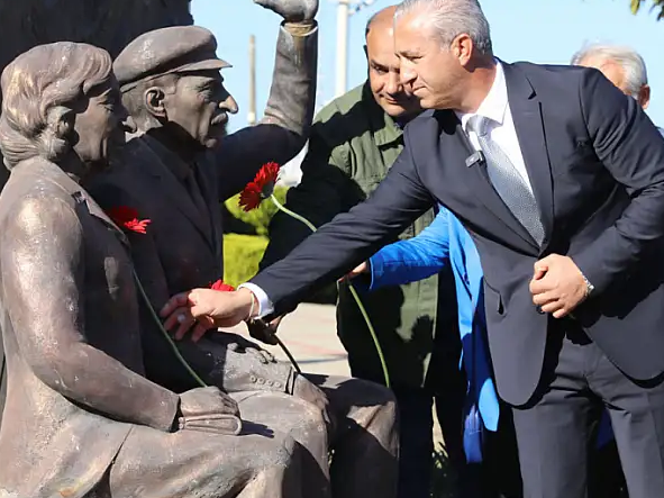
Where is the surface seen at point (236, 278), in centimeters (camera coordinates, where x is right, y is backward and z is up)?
(-126, -1758, -39)

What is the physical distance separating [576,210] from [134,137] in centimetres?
121

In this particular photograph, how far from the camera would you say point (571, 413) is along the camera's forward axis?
137 inches

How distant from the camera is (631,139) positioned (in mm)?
3286

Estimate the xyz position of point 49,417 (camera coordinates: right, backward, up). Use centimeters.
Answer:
(-66, -316, -40)

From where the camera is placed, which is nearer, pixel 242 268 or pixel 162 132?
pixel 162 132

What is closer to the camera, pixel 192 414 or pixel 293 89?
pixel 192 414

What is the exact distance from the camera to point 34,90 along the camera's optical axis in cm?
315

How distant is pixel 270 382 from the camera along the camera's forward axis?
11.8 feet

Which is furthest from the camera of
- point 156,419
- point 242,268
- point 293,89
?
point 242,268

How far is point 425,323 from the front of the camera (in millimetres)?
4208

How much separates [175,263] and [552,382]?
42.1 inches

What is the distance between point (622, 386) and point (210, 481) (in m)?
1.10

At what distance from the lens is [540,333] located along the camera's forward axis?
3.45 m

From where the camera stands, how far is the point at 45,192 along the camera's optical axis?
3092 mm

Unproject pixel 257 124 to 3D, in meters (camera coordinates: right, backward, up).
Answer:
(-0.24, -4.30, 0.40)

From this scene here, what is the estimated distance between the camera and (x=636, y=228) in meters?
3.26

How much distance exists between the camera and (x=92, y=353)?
3092 millimetres

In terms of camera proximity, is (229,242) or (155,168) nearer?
(155,168)

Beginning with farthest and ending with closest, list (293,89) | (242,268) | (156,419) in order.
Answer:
(242,268)
(293,89)
(156,419)

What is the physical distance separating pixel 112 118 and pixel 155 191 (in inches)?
15.5

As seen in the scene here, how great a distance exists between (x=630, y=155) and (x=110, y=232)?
1308mm

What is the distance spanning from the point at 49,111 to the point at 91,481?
875mm
